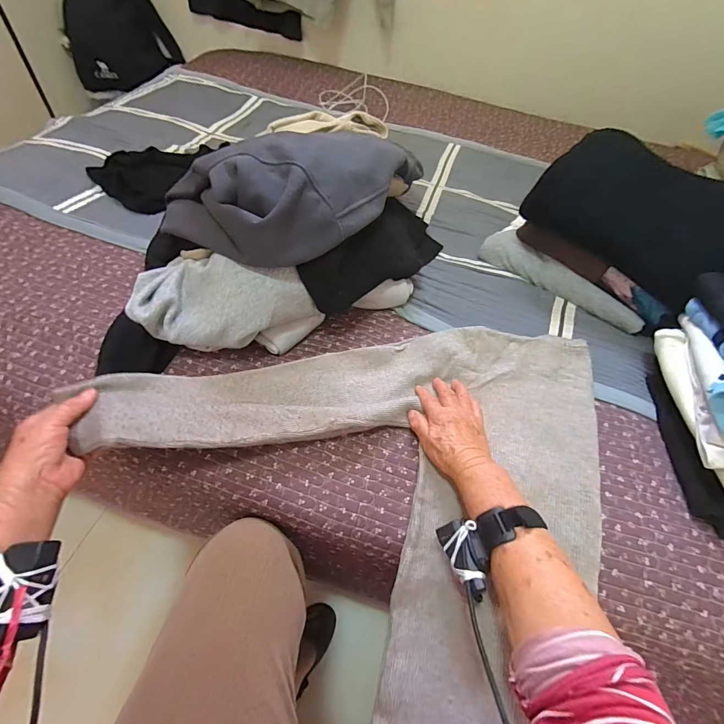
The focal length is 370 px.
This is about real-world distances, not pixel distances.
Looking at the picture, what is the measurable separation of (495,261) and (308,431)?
21.64 inches

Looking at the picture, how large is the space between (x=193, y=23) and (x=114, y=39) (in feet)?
0.991

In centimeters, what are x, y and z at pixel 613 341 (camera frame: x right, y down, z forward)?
(44.2, -3.6, 64.8)

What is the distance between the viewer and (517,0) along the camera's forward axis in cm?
117.8

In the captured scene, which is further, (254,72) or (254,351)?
(254,72)

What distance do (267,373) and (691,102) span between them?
166.1 centimetres

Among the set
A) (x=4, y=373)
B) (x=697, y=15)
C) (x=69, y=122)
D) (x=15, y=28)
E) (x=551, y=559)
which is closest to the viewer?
(x=551, y=559)

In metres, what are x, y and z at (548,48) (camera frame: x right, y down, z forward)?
(0.640, -1.075, 1.261)

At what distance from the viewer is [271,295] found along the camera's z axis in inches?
20.45

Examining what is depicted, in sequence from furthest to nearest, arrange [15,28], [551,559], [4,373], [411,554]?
[15,28], [4,373], [411,554], [551,559]

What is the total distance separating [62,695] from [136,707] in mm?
564

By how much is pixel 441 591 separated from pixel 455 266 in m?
0.588

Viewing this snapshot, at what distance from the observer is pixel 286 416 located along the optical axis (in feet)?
1.566

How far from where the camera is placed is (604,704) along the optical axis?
24.8 centimetres

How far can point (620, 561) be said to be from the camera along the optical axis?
1.406 feet

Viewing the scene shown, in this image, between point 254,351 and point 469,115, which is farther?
point 469,115

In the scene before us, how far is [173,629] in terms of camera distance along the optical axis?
1.273ft

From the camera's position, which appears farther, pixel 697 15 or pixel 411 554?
pixel 697 15

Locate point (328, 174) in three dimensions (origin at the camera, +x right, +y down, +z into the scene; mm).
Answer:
(-47, -264, 518)

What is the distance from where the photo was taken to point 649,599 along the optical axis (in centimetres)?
41.5

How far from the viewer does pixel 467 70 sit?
1.320 metres

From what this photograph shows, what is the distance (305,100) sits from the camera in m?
1.214

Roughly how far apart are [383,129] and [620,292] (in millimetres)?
559
